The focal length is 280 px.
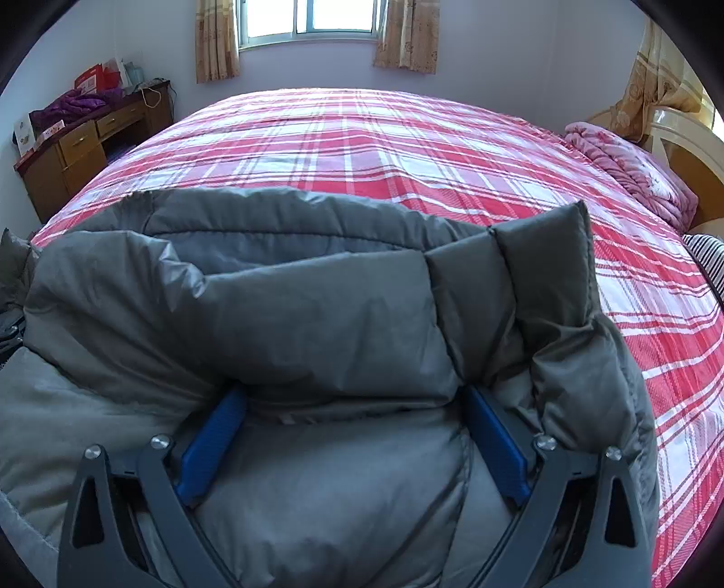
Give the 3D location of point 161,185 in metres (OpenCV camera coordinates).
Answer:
(-0.221, -0.144, 0.241)

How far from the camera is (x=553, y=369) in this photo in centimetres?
9.3

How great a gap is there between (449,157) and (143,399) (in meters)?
0.384

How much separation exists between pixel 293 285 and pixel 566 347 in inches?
4.50

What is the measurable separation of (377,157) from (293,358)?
0.879 feet

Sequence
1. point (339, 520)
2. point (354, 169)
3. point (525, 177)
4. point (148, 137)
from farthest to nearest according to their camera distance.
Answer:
point (148, 137) → point (525, 177) → point (354, 169) → point (339, 520)

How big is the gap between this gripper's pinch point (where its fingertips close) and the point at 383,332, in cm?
4.2

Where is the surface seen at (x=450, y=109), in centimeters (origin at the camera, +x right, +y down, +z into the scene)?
(29.8, -61.2, 65.0)

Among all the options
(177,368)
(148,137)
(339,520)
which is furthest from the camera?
(148,137)

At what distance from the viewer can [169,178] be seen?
250 millimetres

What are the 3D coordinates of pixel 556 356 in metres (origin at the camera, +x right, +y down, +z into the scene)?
(0.088, 0.020, 0.096)

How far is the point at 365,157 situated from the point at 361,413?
10.66 inches

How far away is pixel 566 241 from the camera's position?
0.089 meters

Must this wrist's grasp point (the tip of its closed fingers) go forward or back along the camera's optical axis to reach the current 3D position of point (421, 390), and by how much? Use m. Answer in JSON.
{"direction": "back", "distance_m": 0.027}

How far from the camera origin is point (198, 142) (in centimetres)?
34.1

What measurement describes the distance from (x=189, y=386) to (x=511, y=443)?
0.122m

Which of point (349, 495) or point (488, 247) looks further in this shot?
point (488, 247)

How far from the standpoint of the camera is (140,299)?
3.58 inches

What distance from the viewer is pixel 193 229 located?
0.382 feet

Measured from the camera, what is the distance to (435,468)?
0.087m

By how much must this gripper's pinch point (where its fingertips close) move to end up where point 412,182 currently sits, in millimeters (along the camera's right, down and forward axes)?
(55, -158, 112)

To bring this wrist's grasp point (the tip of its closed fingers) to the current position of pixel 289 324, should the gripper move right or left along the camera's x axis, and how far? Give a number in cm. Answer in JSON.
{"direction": "left", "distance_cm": 2.3}

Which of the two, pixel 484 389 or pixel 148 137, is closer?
pixel 484 389

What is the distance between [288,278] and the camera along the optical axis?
93 mm

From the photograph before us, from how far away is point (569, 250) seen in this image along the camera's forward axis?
0.293ft

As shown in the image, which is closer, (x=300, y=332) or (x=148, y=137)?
(x=300, y=332)

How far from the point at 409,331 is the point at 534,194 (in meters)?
0.299
